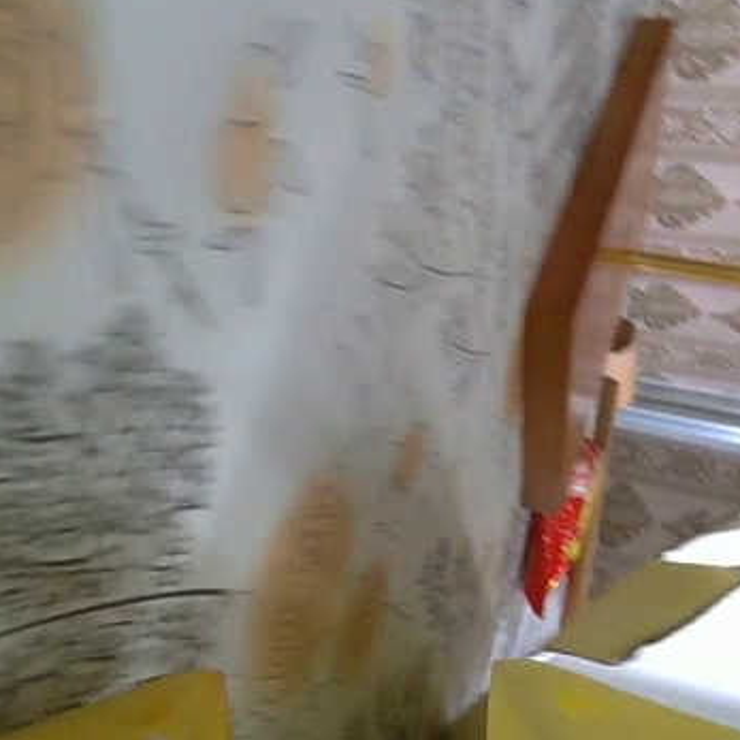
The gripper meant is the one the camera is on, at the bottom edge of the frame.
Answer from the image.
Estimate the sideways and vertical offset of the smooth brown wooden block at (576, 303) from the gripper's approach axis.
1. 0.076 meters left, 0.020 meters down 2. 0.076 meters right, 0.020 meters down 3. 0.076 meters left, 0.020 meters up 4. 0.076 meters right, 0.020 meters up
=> 2. 0.076 meters right, 0.020 meters down
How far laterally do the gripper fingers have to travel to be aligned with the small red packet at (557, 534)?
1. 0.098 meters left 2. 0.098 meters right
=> 2. 0.098 meters right
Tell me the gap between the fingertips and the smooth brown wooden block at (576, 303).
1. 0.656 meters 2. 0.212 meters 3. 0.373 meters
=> 2. 0.212 meters
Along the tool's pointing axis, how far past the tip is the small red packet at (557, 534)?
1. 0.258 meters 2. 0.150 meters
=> 1. 0.258 meters
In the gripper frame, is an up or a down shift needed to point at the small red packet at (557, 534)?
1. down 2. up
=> 1. down
